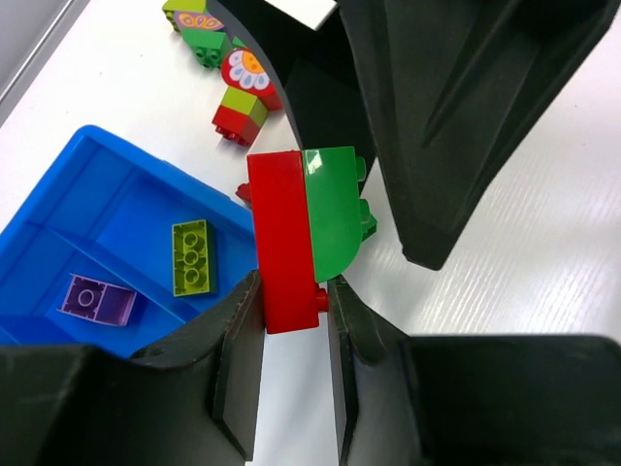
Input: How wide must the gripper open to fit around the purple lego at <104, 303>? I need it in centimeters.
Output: 3.3 cm
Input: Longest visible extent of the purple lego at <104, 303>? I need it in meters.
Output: 0.052 m
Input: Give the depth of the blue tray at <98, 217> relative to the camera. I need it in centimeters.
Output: 35.0 cm
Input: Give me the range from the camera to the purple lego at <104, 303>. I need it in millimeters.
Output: 306 mm
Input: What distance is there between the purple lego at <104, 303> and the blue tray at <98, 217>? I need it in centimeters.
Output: 8.9 cm
